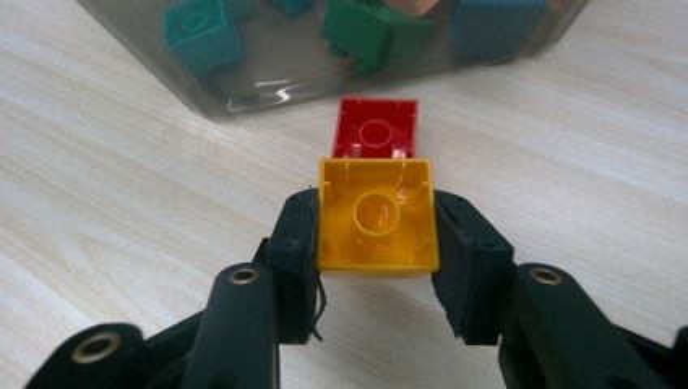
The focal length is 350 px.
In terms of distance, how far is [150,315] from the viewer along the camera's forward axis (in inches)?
5.63

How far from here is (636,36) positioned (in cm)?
17.4

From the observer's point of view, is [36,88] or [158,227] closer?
[158,227]

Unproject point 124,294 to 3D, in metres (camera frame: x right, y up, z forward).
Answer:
(-0.092, -0.042, 0.148)

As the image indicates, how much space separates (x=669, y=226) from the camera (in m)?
0.136

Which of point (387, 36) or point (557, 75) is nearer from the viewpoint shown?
point (387, 36)

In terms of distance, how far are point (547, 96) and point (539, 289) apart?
0.435 ft

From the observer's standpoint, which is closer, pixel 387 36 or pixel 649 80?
pixel 387 36

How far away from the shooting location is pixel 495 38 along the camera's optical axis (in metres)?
0.156

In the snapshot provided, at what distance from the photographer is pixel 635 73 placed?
16.5 cm

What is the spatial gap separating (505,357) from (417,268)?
0.085 feet

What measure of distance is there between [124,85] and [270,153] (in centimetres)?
10.1

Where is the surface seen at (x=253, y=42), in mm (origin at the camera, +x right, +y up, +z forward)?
(-33, 56, 130)

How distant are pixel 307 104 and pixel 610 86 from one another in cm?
14.4

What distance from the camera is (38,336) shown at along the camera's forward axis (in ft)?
0.473

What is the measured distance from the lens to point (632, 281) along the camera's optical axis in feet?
0.426

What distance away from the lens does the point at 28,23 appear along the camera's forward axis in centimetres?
22.6

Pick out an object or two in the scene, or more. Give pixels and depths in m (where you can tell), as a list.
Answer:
- yellow brick (377, 214): 0.098 m
- clear bin (268, 86)
- red brick (375, 127): 0.131 m
